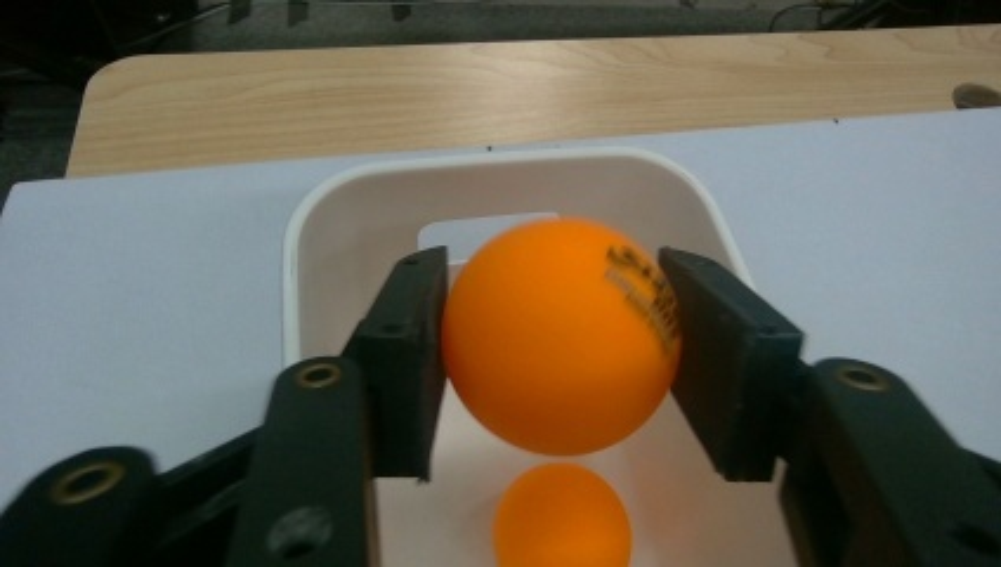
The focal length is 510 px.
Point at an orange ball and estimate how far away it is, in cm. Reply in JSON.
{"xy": [558, 334], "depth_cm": 8.0}
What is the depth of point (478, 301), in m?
0.086
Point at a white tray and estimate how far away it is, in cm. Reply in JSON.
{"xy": [310, 213], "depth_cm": 10.9}
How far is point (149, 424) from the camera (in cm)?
17.7
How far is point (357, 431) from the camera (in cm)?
6.1
